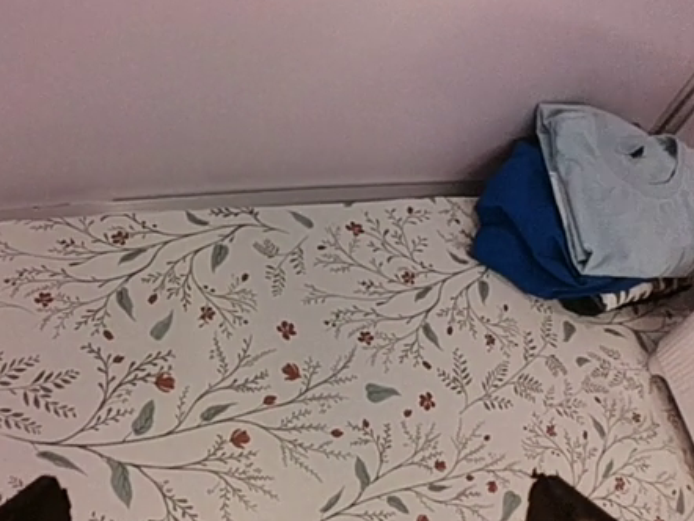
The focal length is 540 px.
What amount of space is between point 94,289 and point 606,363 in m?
0.55

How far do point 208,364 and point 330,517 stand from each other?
158mm

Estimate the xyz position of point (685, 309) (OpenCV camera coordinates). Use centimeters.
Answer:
(50.4, 7.6, 68.9)

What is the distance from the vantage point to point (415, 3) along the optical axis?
423 millimetres

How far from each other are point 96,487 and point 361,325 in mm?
271

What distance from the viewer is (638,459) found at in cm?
51.0

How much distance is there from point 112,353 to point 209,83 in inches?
9.37

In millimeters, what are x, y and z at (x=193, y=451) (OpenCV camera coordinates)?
(-114, 146, 379)

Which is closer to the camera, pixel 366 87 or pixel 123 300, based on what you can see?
pixel 123 300

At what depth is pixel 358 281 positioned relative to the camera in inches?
20.55

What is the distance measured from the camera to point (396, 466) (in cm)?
42.6

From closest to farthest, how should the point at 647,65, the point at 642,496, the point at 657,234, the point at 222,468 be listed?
1. the point at 222,468
2. the point at 642,496
3. the point at 657,234
4. the point at 647,65

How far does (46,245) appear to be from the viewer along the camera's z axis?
1.404ft

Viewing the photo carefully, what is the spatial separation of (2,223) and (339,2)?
14.23 inches

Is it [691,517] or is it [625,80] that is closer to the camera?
[691,517]

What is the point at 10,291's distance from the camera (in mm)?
392

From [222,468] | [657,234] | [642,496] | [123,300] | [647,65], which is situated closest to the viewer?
[222,468]

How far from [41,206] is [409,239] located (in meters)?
0.38

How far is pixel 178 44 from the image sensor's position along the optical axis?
37.8 centimetres

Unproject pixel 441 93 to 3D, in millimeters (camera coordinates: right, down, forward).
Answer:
(101, -172, 533)

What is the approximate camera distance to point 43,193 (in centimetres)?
44.5

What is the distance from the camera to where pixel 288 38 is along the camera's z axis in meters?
0.41
